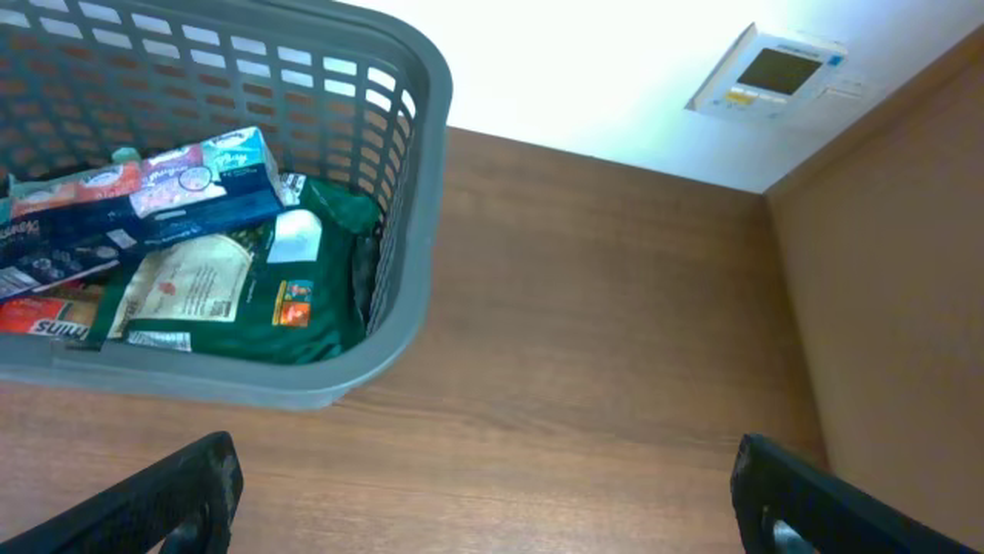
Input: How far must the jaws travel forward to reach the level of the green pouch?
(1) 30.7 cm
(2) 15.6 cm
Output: 1
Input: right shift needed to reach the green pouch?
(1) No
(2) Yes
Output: 1
